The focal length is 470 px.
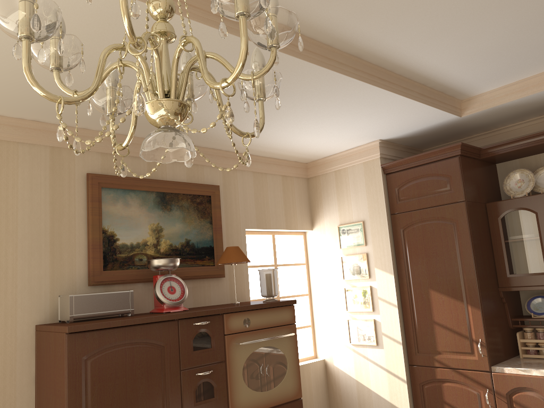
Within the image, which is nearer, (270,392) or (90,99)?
(90,99)

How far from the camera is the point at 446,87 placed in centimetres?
298

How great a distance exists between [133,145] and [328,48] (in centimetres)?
150

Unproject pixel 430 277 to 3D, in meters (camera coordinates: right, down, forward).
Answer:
(1.13, 0.52, 3.36)

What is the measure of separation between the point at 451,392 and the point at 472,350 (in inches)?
13.4

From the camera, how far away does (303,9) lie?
1995mm

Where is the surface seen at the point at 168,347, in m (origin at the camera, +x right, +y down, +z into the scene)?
(-0.56, 0.77, 2.55)

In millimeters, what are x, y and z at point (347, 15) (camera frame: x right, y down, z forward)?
(330, -826, 2067)

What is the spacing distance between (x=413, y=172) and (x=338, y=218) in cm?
76

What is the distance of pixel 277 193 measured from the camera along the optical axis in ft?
13.0

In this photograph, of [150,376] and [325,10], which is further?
[150,376]

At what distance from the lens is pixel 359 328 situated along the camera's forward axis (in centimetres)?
375

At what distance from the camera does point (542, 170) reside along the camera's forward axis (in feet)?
10.8

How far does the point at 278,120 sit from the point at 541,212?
183cm

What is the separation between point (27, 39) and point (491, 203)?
328 cm

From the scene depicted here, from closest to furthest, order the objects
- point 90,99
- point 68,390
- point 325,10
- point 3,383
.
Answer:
point 90,99
point 325,10
point 68,390
point 3,383

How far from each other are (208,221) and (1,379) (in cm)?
157

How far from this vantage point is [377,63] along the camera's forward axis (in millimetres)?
2560

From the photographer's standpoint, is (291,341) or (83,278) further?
(291,341)

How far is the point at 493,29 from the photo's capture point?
2.29 m

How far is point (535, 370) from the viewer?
2.83 meters

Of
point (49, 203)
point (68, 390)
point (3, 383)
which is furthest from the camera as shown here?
point (49, 203)

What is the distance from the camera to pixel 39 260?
2.65 m
